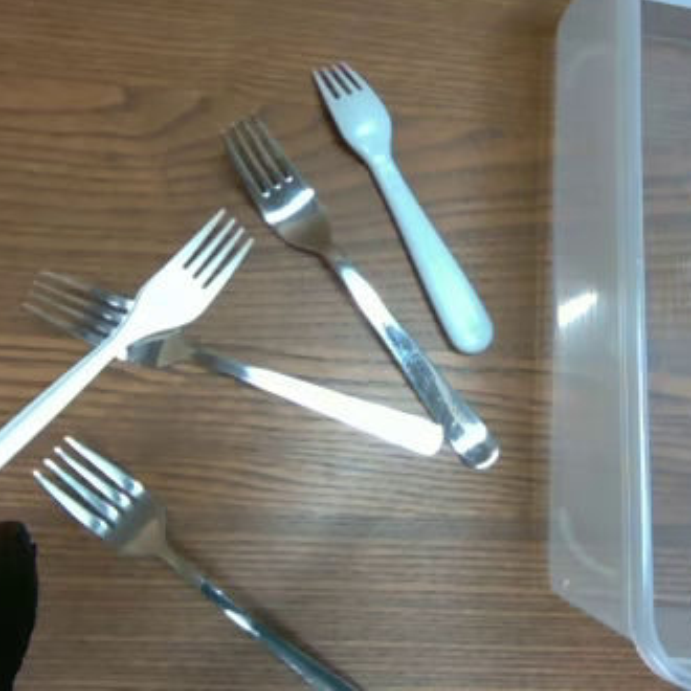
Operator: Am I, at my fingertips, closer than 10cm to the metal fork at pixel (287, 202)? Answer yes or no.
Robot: no
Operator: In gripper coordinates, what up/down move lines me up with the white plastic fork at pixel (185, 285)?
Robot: 5.0cm down
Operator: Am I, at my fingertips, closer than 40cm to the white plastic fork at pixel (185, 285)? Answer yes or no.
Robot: yes
